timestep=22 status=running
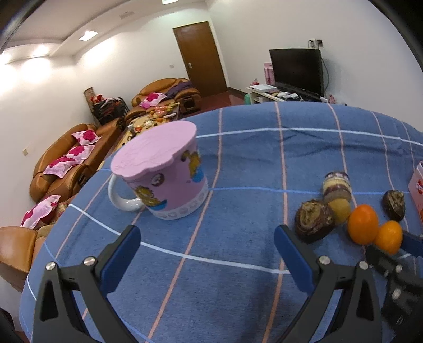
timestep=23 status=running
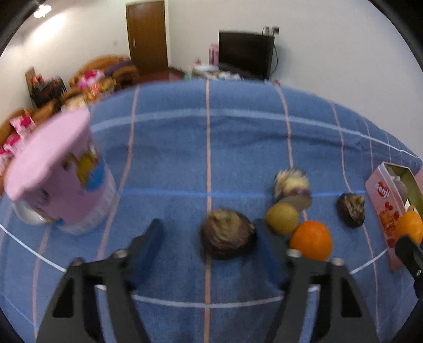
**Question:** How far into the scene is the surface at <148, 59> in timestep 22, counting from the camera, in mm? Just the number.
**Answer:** 2864

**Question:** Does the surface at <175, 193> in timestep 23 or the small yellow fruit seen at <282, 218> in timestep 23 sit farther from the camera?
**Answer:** surface at <175, 193> in timestep 23

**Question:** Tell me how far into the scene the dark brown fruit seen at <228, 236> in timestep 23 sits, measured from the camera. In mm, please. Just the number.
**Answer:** 98

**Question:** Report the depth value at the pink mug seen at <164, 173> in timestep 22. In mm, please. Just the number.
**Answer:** 138

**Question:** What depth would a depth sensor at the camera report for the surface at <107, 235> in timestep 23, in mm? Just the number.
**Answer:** 115

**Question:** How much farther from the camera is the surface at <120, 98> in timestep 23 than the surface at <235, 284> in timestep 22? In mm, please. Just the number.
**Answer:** 68

